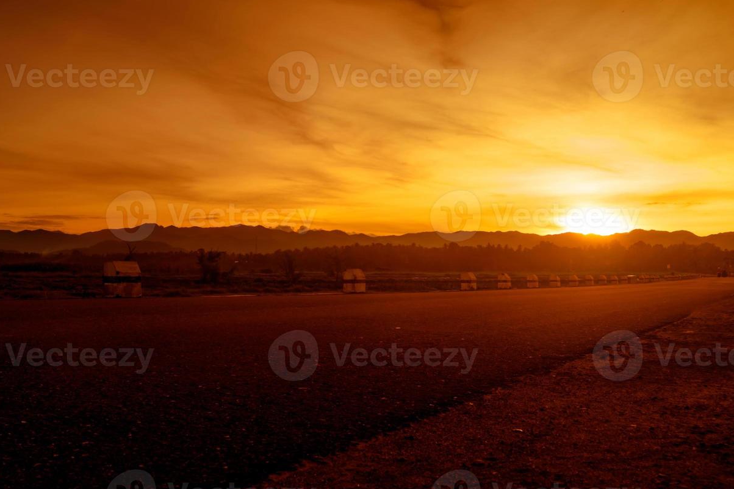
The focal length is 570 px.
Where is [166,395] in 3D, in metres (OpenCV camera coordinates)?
(-1.76, 1.33, 4.96)

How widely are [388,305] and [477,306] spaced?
2.67m

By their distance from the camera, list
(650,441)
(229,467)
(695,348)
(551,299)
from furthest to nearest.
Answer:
(551,299) > (695,348) > (650,441) > (229,467)

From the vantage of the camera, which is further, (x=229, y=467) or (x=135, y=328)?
(x=135, y=328)

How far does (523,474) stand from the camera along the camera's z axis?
3306 mm

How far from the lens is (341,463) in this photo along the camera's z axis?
3.43 meters

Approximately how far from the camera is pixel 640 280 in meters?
72.2

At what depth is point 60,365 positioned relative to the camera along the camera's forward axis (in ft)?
20.3

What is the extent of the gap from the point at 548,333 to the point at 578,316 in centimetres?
415

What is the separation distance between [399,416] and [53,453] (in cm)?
246

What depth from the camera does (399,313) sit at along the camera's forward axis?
14.4 metres

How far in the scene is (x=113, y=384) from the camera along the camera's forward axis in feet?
17.5

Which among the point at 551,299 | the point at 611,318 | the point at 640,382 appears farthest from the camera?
the point at 551,299

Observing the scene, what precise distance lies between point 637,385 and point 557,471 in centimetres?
322

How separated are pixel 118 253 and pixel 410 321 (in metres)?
27.8

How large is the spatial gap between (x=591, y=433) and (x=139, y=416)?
10.9 feet

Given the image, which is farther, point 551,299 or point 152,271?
point 152,271

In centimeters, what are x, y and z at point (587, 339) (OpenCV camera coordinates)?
(375, 162, 1000)

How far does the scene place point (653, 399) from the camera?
5.42 meters

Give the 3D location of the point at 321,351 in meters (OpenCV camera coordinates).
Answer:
(-0.63, 1.46, 7.77)

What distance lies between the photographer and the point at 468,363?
7.18 metres

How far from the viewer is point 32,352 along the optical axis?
22.6 feet
